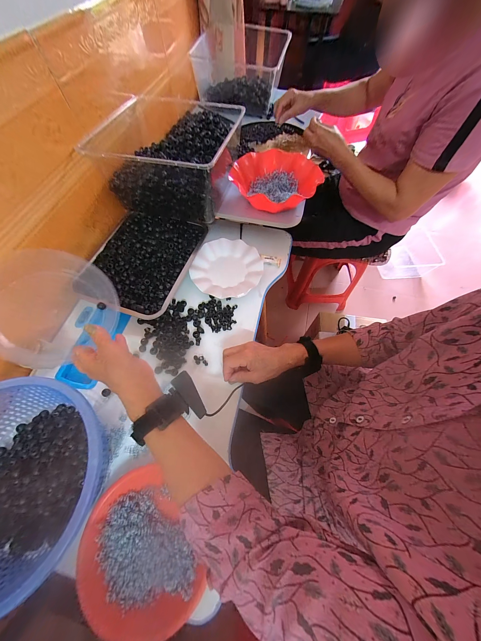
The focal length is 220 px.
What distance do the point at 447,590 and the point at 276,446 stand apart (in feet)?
1.184

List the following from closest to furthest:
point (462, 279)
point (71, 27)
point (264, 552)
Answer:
1. point (264, 552)
2. point (71, 27)
3. point (462, 279)

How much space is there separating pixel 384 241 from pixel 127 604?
1.043m

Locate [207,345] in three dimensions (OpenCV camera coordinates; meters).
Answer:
(-0.075, 0.056, 0.488)

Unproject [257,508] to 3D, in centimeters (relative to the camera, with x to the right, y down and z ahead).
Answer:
(2.0, 22.0, 25.5)

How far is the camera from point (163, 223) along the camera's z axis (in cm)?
58.6

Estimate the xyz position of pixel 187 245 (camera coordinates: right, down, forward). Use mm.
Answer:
(-138, -195, 567)

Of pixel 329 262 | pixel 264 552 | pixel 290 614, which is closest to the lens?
pixel 290 614

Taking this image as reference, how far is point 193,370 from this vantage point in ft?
1.520

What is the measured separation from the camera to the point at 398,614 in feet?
0.448

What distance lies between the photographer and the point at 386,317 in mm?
1344

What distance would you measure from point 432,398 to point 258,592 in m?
0.266

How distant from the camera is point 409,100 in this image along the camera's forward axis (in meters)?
0.549

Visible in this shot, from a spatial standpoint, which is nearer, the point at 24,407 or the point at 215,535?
the point at 215,535

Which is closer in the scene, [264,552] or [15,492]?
[264,552]

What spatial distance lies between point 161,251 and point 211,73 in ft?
2.376

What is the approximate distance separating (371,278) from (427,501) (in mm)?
1379

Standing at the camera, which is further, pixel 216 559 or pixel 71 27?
pixel 71 27

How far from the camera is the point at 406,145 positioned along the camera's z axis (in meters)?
0.557

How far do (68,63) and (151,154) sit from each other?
0.178 metres

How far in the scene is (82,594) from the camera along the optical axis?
1.023 ft

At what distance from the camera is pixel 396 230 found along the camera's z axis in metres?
0.711

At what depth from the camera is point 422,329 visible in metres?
0.350
